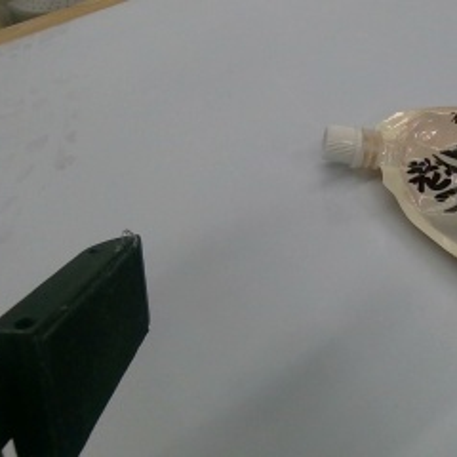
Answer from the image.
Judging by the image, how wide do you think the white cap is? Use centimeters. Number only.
1.8
